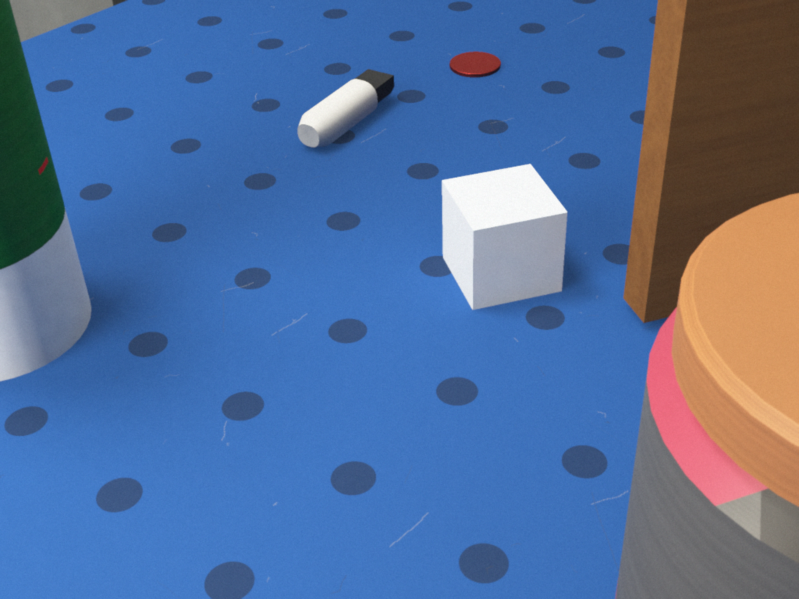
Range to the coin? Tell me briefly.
Roughly 50.1 cm.
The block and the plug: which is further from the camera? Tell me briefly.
Farther: the plug
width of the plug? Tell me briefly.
roughly 1.6 cm
